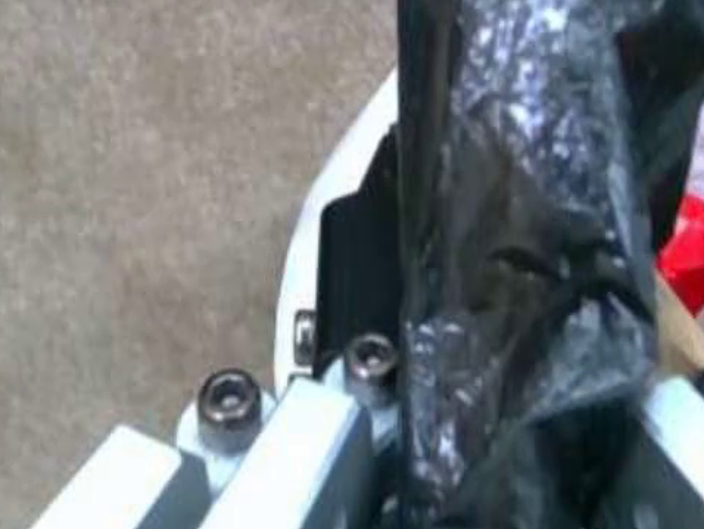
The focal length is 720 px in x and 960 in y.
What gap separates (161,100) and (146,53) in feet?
0.086

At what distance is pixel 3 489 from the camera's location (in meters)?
0.375

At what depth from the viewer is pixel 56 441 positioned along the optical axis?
387 millimetres

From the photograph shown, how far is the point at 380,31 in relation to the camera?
1.680ft

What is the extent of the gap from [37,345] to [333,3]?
0.849ft

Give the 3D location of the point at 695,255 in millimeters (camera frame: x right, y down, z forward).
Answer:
(92, -2, 193)

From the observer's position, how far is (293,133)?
47.3cm

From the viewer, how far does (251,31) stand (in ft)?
1.572

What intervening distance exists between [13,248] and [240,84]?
0.156m

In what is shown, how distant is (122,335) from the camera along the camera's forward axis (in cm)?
41.0

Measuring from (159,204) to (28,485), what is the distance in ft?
0.444

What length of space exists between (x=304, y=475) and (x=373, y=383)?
0.022m

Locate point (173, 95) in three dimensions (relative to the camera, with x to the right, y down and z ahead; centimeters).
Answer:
(-11.3, -8.1, 45.2)

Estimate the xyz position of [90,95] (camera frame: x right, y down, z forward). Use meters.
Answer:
(-0.160, -0.078, 0.435)

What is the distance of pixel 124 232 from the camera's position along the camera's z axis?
1.389 ft

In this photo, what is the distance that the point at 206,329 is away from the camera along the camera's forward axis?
426 millimetres

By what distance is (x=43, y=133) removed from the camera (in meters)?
0.421
